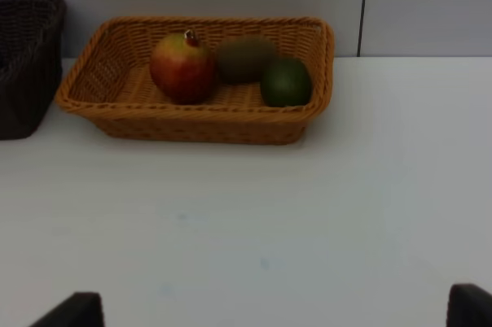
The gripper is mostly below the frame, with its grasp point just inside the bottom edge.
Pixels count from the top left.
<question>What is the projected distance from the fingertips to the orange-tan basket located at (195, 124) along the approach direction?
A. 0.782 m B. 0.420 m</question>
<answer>B.</answer>
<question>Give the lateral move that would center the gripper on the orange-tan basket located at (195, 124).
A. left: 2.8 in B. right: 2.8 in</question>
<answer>A.</answer>
